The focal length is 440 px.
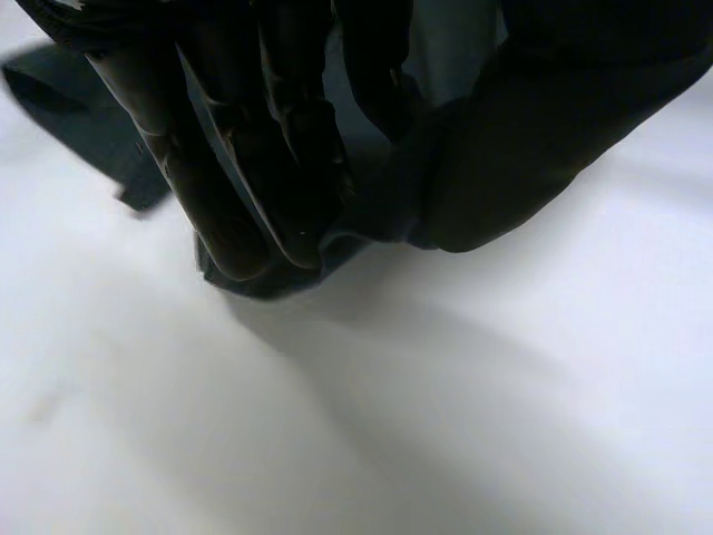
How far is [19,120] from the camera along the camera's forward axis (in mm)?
373

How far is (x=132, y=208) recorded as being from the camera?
314 mm

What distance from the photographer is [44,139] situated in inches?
14.10

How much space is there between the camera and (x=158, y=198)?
0.314 m
